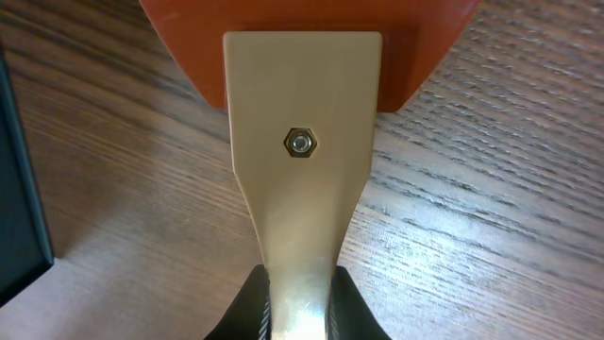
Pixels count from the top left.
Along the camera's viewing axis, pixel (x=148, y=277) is 16.7 cm out.
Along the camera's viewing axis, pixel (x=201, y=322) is 17.6 cm out.
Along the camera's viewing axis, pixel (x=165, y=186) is 13.3 cm out.
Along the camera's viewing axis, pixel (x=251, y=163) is 6.7 cm out.
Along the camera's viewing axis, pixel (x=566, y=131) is 8.6 cm out.
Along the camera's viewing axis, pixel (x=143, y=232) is 15.1 cm out.
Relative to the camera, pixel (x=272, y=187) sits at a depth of 6.9 cm.
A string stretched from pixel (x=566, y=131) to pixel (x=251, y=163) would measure 8.9 cm.
